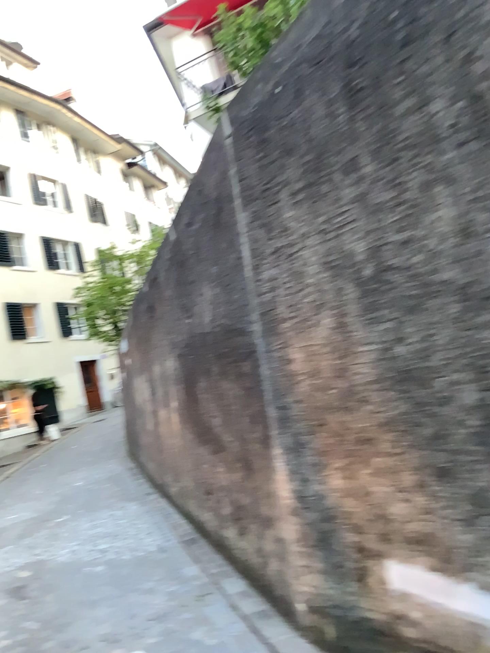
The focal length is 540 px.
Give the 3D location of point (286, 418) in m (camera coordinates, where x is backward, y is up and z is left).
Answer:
(-2.68, -0.49, -0.21)

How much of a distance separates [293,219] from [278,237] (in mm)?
151

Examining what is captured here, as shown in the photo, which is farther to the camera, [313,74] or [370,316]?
[313,74]

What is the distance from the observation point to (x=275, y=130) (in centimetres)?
262

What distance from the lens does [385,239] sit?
203 cm

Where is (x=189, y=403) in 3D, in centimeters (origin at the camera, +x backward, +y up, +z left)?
(-457, -70, 46)

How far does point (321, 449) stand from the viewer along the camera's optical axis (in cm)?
243

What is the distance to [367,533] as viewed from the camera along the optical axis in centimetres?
218

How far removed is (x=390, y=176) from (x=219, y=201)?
148 cm

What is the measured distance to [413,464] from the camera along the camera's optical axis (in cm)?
196

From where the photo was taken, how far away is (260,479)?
307cm

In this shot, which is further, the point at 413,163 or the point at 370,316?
the point at 370,316

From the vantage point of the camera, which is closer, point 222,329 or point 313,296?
point 313,296

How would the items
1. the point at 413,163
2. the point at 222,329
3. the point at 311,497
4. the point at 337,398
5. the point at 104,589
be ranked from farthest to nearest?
the point at 104,589 → the point at 222,329 → the point at 311,497 → the point at 337,398 → the point at 413,163

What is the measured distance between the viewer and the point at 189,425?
15.3 feet

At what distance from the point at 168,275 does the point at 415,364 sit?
3.38 metres

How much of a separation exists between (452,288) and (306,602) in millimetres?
1720

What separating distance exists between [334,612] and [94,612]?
194cm

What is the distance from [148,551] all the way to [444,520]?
3.40m

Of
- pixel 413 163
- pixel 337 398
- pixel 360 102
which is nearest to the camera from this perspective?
pixel 413 163

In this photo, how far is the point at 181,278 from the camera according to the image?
176 inches

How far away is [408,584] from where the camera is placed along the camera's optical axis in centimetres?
200

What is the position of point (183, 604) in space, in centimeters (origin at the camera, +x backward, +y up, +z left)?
(-341, -179, 38)
